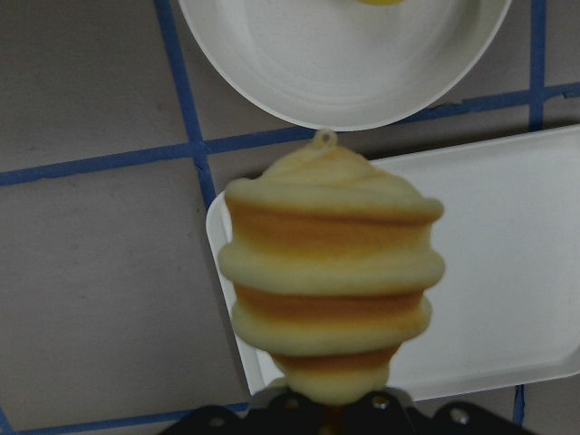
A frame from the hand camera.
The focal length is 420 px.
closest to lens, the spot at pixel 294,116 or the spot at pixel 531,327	The spot at pixel 294,116
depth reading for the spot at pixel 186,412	387 mm
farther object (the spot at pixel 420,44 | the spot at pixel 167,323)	The spot at pixel 167,323
